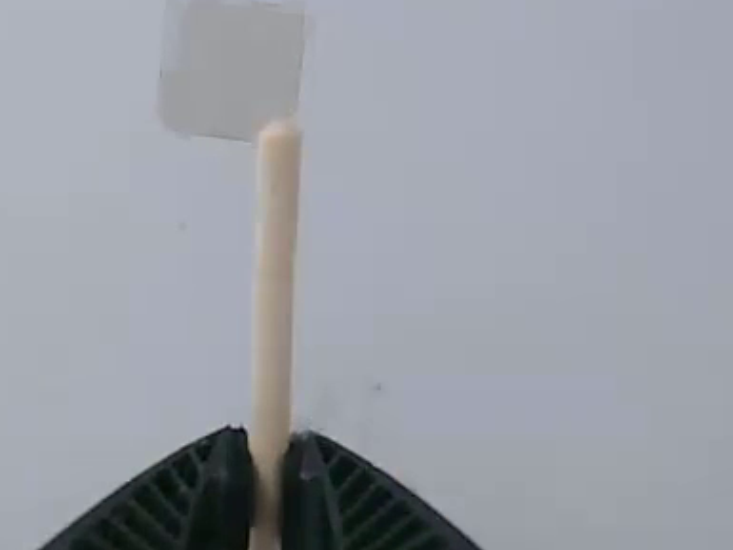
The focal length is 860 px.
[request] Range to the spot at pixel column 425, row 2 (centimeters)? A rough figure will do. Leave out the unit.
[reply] 35
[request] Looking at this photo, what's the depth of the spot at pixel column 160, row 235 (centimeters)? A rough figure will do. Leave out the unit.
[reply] 37
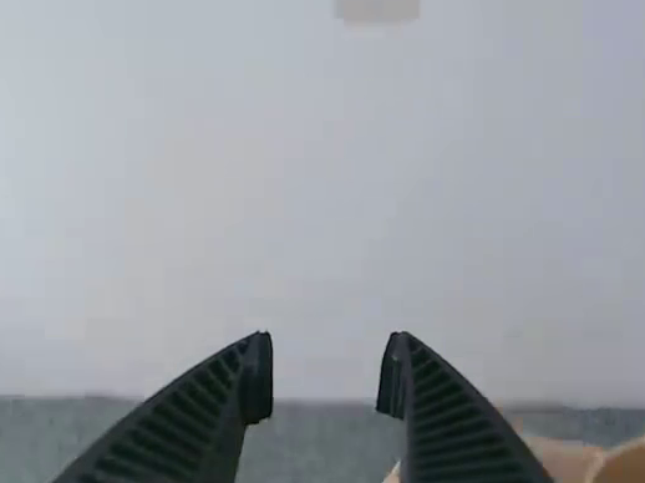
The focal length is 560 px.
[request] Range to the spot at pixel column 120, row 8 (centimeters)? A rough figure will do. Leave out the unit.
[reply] 40
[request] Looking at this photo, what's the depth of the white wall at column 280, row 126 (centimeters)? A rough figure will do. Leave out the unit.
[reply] 42
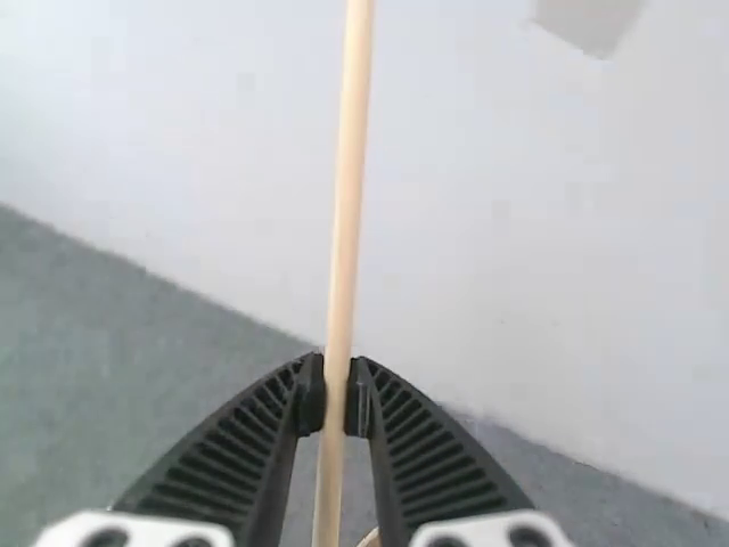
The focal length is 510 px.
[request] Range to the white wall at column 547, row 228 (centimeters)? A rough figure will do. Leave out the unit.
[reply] 39
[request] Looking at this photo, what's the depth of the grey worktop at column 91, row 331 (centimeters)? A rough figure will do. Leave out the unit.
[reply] 46
